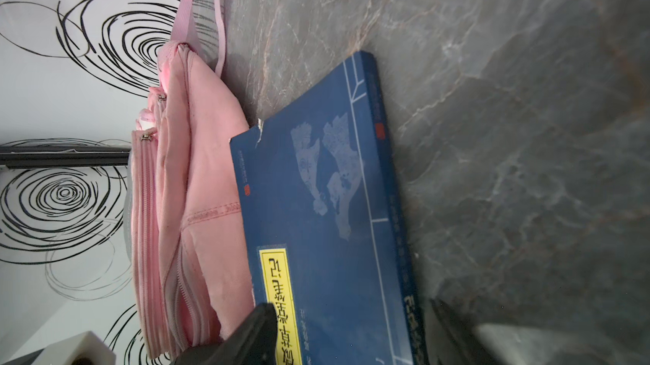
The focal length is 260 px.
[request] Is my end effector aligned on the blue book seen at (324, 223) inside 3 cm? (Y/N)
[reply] Y
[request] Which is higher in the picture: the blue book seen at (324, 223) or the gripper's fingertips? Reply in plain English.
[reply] In the picture, the blue book seen at (324, 223) appears higher than the gripper's fingertips.
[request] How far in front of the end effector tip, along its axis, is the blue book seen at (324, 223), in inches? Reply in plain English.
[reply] In the pointing direction, the distance still to close between the jaws and the blue book seen at (324, 223) is 1.7 in.
